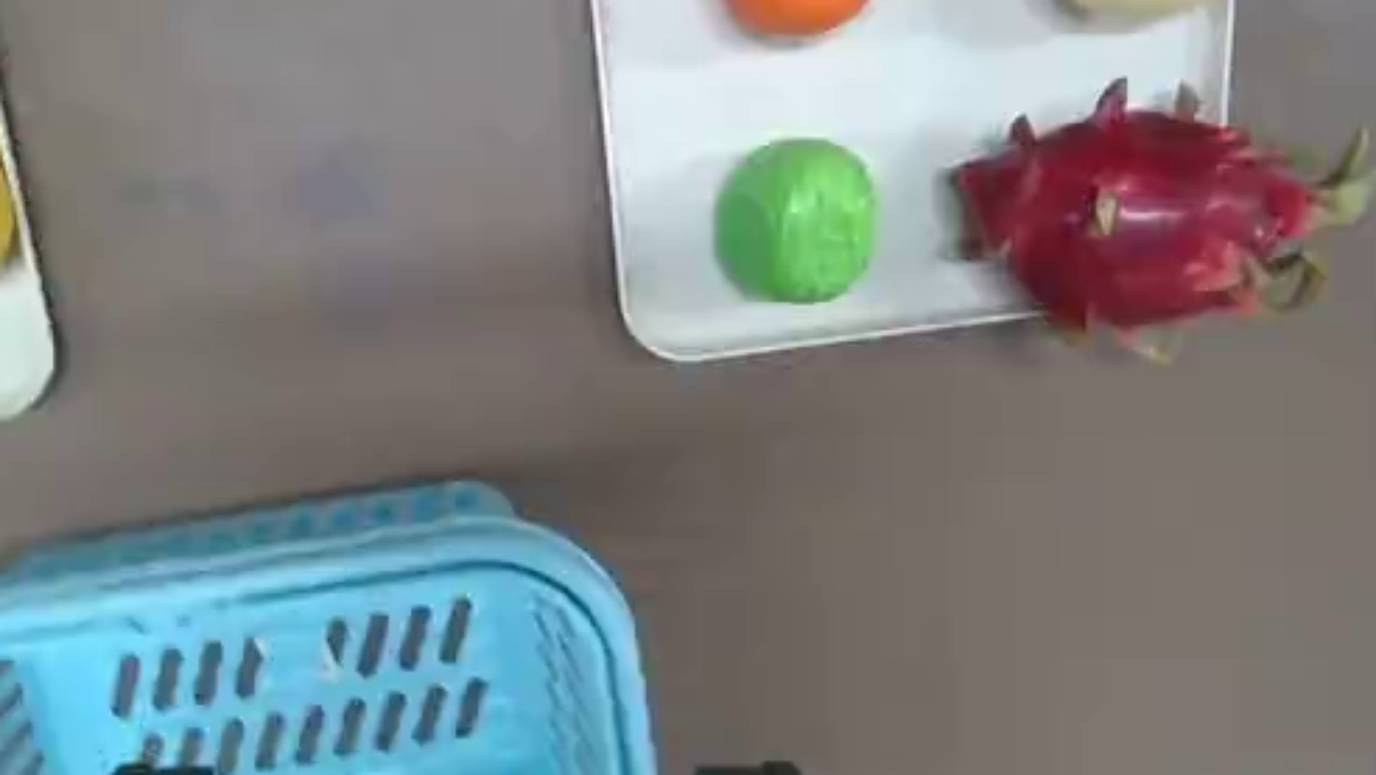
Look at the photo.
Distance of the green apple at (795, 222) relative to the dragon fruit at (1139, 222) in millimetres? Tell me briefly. ~144 millimeters
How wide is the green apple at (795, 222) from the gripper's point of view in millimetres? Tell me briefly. Something like 76 millimeters.
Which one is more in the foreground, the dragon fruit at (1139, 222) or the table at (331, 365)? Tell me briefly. The closer one is the dragon fruit.
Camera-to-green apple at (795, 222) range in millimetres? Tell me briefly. Around 460 millimeters.
